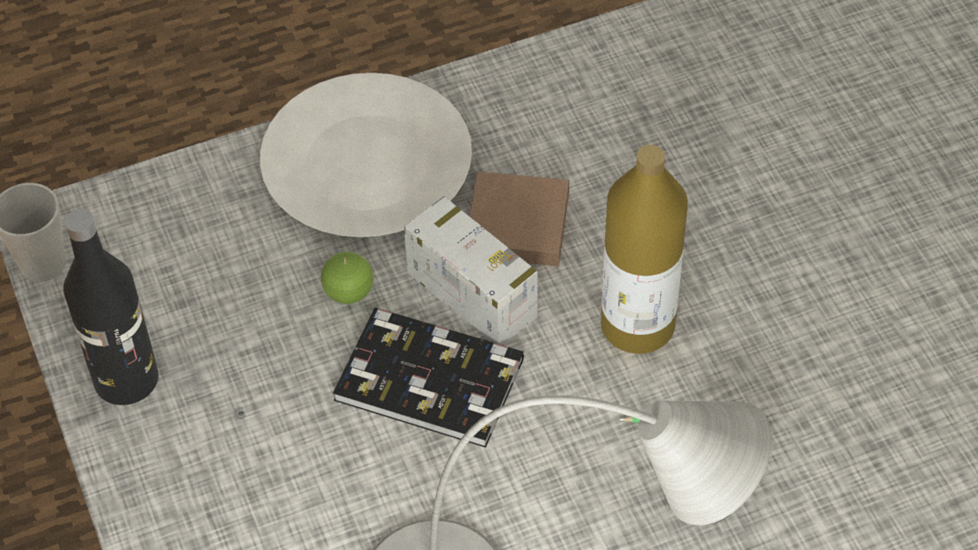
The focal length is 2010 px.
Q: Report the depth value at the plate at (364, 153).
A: Roughly 2.53 m.
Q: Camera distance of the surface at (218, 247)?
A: Roughly 2.45 m.
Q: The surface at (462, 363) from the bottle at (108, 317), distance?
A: Roughly 0.41 m.
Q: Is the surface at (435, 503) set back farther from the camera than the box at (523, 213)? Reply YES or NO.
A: NO.
